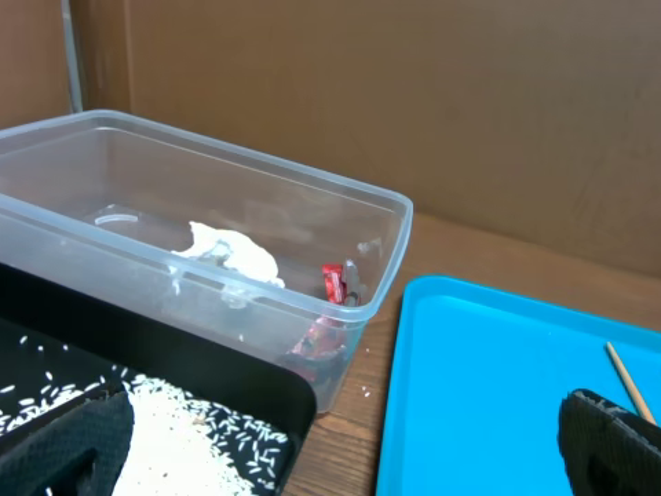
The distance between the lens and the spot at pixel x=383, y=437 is 0.275 m.
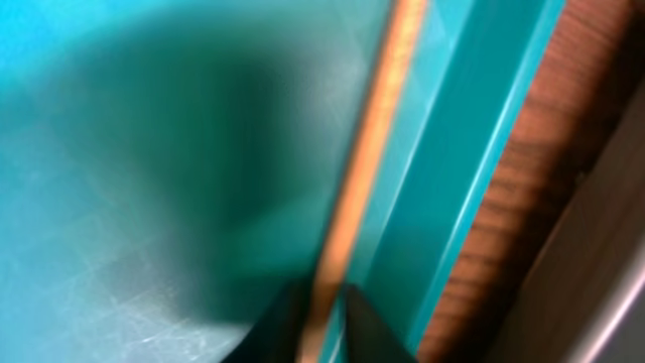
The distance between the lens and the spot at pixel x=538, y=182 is 0.105 m.
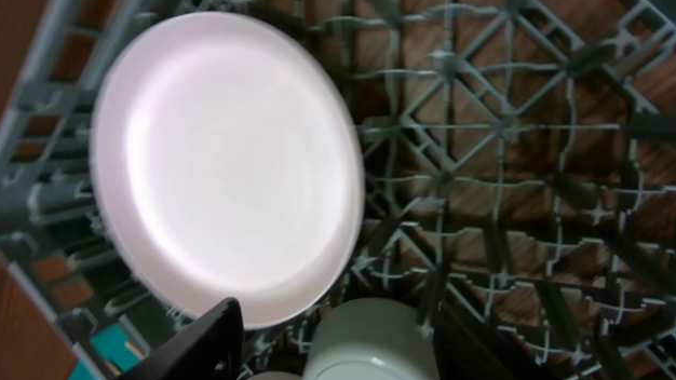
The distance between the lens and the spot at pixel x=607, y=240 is 0.222 m.
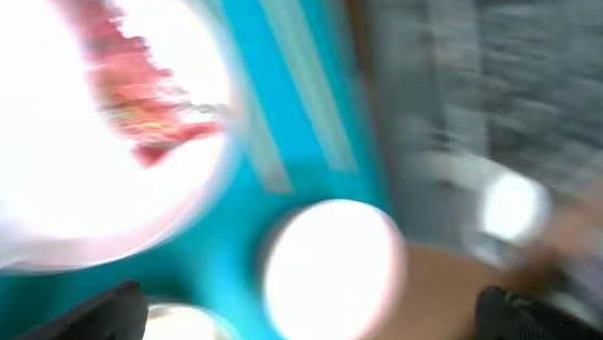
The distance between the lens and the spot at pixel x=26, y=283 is 0.215 m.
